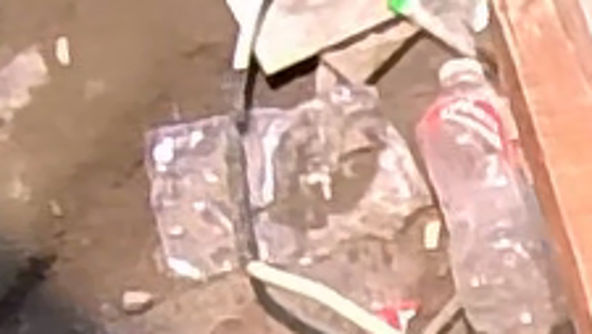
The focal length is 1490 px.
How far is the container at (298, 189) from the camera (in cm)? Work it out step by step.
Opposite edges: (153, 219), (413, 155)
Physical size: about 16.0 cm
Size in pixels = sqrt((413 - 153)^2 + (219 - 155)^2) = 268 px
Depth = focal length * physical size / size in pixels = 1490 * 16.0 / 268 = 89.0 cm
